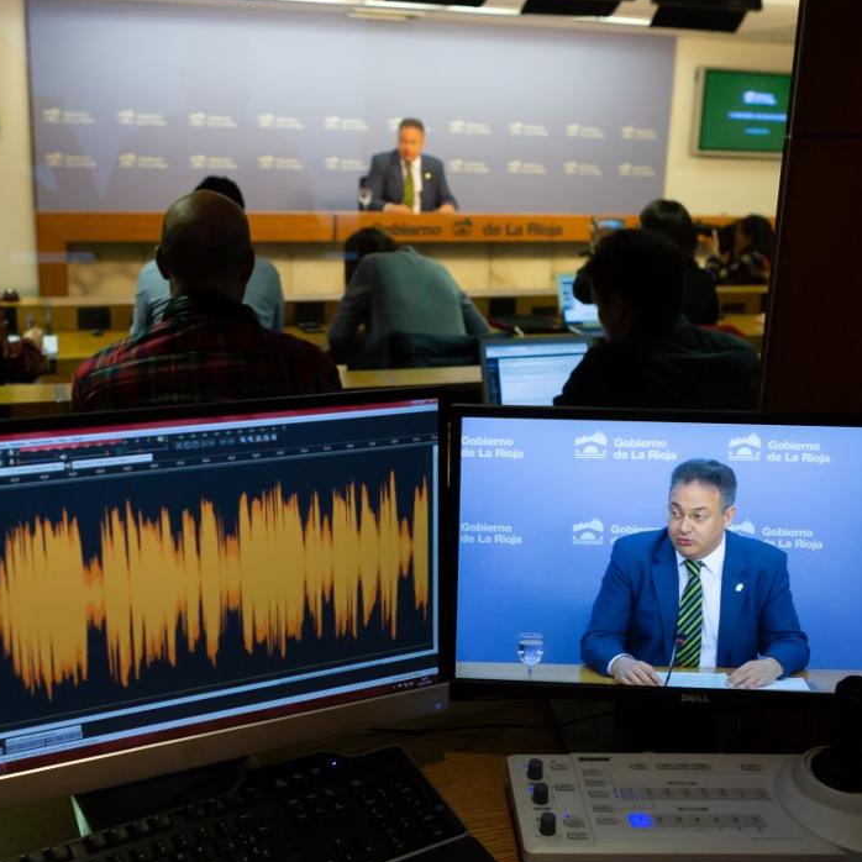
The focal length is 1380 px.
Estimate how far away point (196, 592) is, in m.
1.789
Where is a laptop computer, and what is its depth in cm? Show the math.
Location: (529, 368)
Edges: (482, 382), (588, 348)
Apparent span = √((588 - 482)² + (382 - 348)²) = 111 px
Actual span ≈ 30.0 cm
Distance from the camera = focal length · actual span / apparent span = 1380 · 30.0 / 111 = 373.0 cm
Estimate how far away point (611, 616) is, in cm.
192.1
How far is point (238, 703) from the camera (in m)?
1.824
